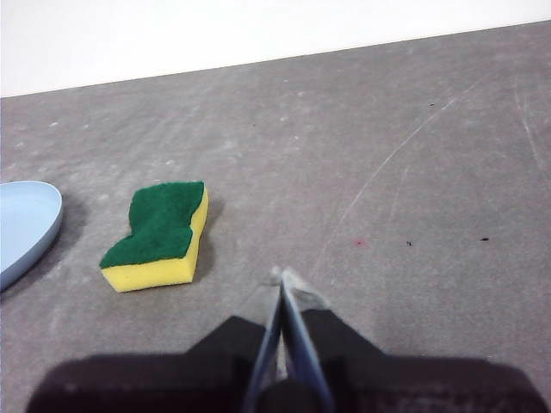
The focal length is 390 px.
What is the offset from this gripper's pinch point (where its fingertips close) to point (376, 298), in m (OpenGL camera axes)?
(0.063, -0.036, -0.126)

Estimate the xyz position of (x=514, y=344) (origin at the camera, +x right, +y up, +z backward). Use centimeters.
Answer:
(13.0, -7.8, -21.9)

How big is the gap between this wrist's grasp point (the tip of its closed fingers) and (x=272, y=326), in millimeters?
32

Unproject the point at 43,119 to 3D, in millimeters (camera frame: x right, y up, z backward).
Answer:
(-418, 151, -683)

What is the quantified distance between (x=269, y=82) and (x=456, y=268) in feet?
1.540

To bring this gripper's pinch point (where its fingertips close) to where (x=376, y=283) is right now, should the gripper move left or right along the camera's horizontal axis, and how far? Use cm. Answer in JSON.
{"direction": "right", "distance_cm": 6.6}

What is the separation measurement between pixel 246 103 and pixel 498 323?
1.491 feet

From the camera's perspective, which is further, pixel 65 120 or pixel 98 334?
pixel 65 120

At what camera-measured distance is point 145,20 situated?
723 millimetres

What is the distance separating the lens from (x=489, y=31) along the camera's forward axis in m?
0.655

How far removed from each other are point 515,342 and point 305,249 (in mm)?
150

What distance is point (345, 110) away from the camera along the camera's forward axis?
50.4cm

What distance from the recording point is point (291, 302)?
10.4 centimetres

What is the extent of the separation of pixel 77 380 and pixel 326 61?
0.692 m

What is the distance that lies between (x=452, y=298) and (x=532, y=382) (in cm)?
6.2

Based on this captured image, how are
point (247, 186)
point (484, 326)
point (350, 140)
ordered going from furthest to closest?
point (350, 140), point (247, 186), point (484, 326)

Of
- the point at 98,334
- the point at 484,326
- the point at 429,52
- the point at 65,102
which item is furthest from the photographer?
the point at 65,102

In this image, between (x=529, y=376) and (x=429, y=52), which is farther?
(x=429, y=52)

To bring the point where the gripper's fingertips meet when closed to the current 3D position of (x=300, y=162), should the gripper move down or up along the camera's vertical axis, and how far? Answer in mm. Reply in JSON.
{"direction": "up", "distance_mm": 73}

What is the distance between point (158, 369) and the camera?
55mm

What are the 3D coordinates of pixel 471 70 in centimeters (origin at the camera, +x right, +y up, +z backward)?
(25.9, 18.5, -53.5)

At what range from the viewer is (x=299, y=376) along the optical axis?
0.318ft

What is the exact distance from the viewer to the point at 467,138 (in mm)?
397

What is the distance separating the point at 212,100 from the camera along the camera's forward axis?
61.8 centimetres

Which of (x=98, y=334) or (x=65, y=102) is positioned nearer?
(x=98, y=334)

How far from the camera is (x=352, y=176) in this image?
379 mm

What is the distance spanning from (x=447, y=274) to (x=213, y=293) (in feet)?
0.544
